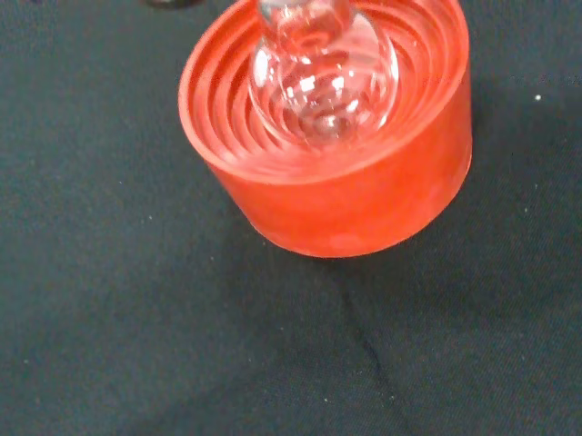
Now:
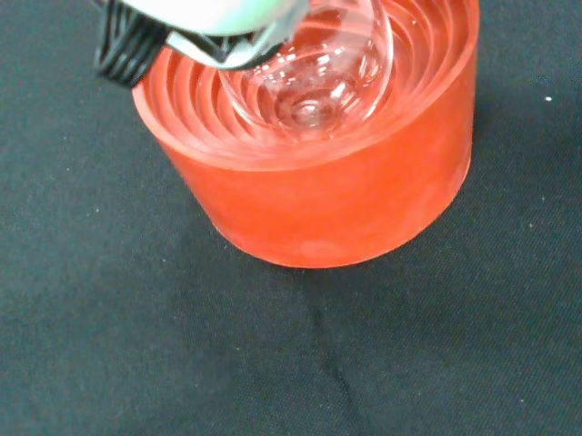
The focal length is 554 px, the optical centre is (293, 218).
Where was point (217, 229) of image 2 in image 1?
[256, 229]
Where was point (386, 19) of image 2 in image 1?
[389, 43]
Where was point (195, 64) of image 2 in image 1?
[229, 90]
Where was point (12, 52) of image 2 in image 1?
[57, 79]
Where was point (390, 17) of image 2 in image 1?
[393, 40]
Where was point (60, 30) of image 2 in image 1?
[99, 56]
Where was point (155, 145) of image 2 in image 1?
[194, 158]
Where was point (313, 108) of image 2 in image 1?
[332, 122]
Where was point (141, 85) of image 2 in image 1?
[187, 114]
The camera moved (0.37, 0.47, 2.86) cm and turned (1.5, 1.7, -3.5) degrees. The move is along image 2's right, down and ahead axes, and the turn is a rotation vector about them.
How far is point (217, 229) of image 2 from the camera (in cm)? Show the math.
Match in image 1: (256, 229)
Lens distortion: small
Corrected for the turn = (256, 229) rotated by (-1.5, -1.7, 3.5) degrees = (238, 241)
Disparity in x = 238 - 217 = 21 px
Pixels from centre = 238 - 293 = -55 px
Depth = (focal length × move right - pixels from centre × move ahead) / disparity = (554 × 0.37 - (-55) × 2.86) / 21 = (204.98 - (-157.3)) / 21 = 362.28 / 21 = 17.3 cm
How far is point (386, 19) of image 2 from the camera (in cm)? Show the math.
Match in image 1: (389, 43)
Lens distortion: small
Corrected for the turn = (389, 43) rotated by (-1.5, -1.7, 3.5) degrees = (381, 65)
Disparity in y = 65 - 19 = 46 px
Pixels from centre = 65 - 218 = -153 px
Depth = (focal length × move down - pixels from centre × move ahead) / disparity = (554 × 0.47 - (-153) × 2.86) / 46 = (260.38 - (-437.58)) / 46 = 697.96 / 46 = 15.2 cm
